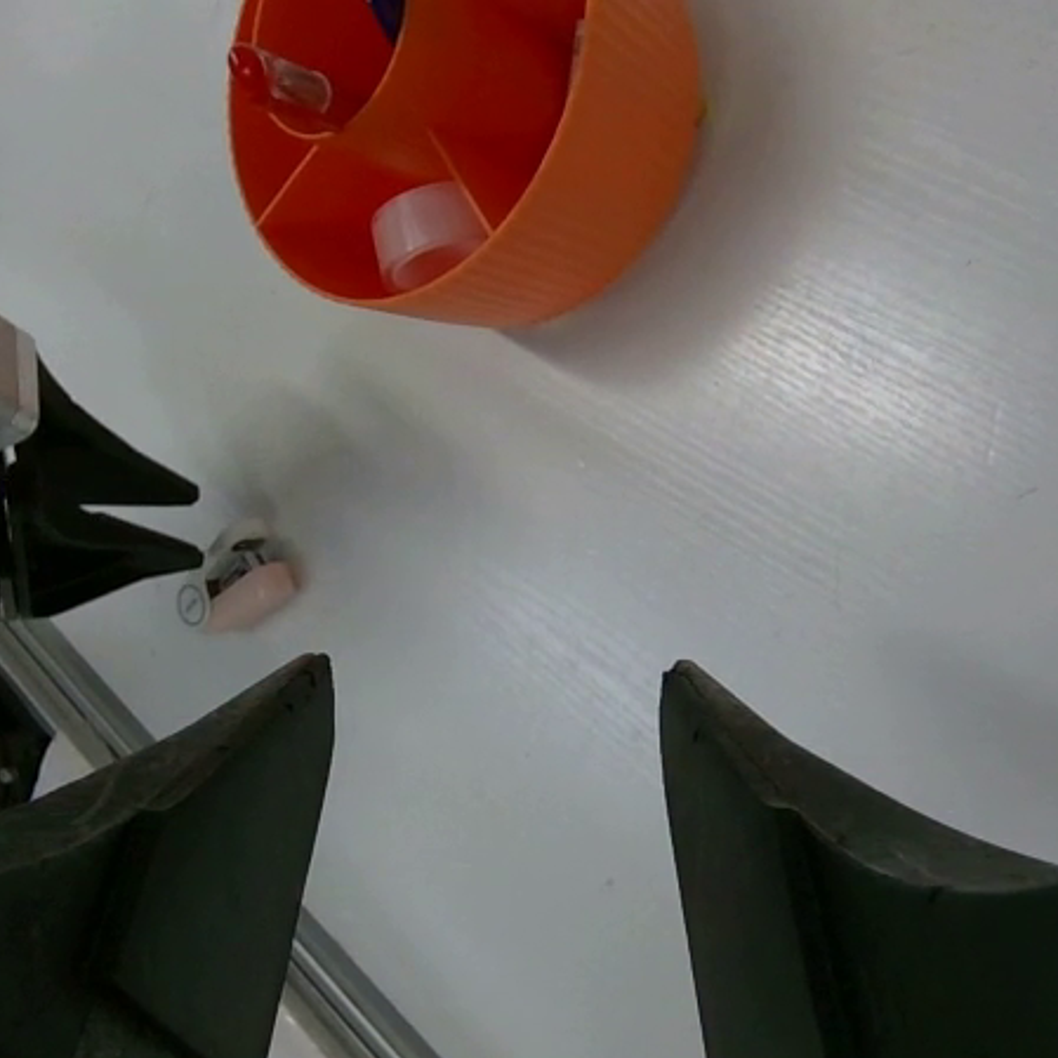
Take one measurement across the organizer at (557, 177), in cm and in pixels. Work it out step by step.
Physical size ≈ 15.9 cm
Opposite edges: (234, 164), (691, 164)
Apparent size = 691 - 234 = 457 px
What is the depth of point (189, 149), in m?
0.481
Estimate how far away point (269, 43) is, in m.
0.279
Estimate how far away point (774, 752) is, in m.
0.102
